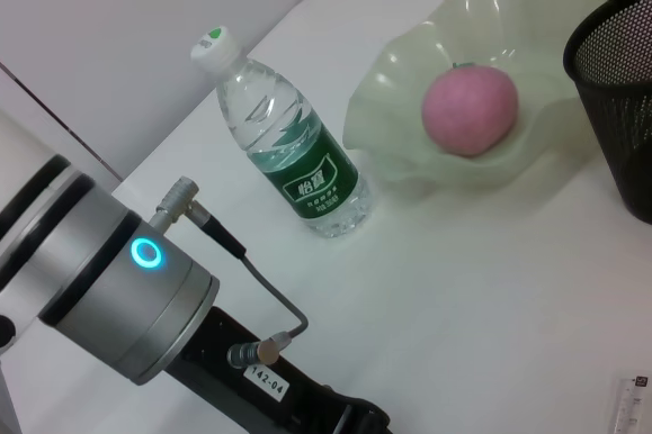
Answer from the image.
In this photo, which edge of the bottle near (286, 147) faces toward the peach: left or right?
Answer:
right
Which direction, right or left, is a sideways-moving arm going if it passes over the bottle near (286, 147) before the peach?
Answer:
right
